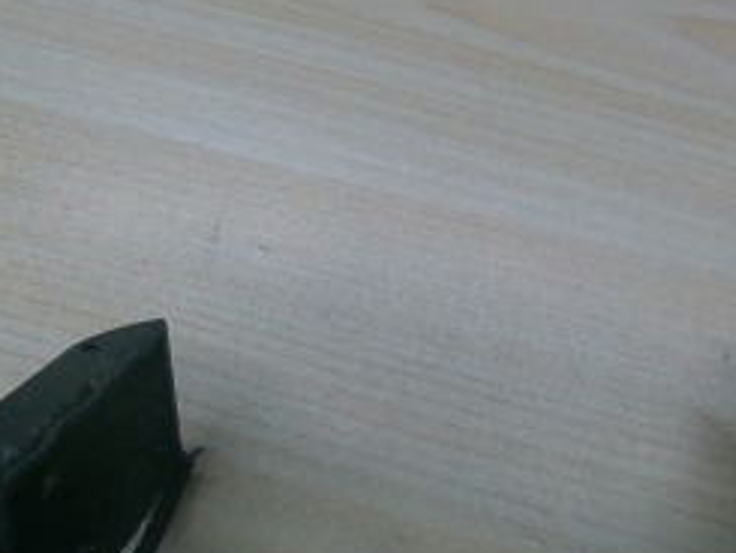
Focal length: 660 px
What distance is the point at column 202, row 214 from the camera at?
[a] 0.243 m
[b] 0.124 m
b
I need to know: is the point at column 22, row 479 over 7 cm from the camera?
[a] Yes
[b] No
b
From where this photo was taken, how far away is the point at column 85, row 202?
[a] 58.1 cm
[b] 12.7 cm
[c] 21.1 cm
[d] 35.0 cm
b
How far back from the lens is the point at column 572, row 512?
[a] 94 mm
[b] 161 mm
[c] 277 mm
a
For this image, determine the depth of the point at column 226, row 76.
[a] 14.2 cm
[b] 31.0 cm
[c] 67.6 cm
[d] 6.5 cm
a
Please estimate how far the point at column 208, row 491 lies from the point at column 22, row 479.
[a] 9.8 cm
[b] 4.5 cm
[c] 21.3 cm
b
